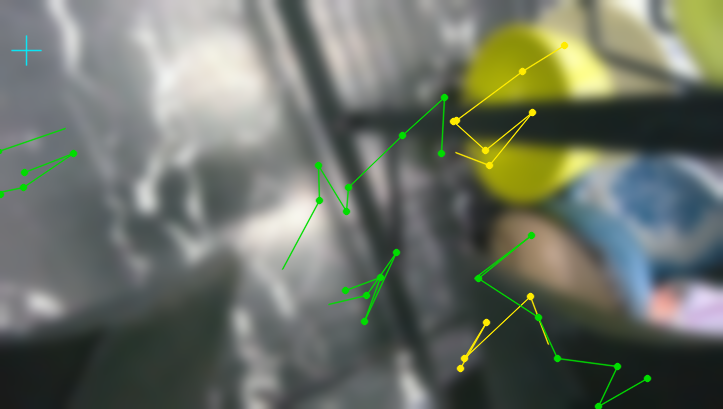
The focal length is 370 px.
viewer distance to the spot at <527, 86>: 27.1 cm
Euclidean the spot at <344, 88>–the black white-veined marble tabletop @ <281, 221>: 10.5 cm
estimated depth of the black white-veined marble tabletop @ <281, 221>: 26.6 cm
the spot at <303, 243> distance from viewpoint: 27.5 cm
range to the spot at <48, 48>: 19.8 cm
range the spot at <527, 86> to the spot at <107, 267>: 31.3 cm
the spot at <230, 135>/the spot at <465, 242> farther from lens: the spot at <465, 242>
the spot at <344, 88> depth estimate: 26.3 cm
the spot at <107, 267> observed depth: 22.9 cm
